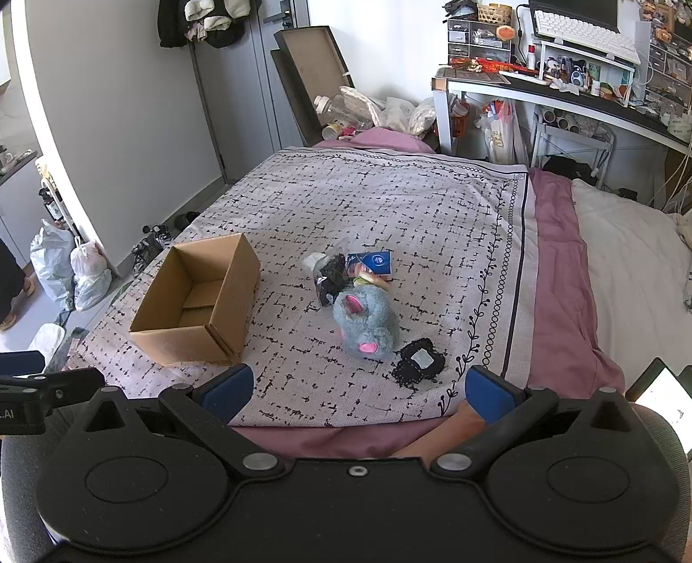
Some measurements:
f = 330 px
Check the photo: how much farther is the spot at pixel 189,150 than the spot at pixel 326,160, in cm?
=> Approx. 76.5 cm.
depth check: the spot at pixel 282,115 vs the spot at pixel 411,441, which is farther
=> The spot at pixel 282,115.
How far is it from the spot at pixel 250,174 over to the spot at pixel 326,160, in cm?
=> Approx. 22.6 cm.
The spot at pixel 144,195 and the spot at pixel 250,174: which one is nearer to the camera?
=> The spot at pixel 250,174.
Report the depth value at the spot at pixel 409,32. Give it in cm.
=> Approx. 100.7 cm.
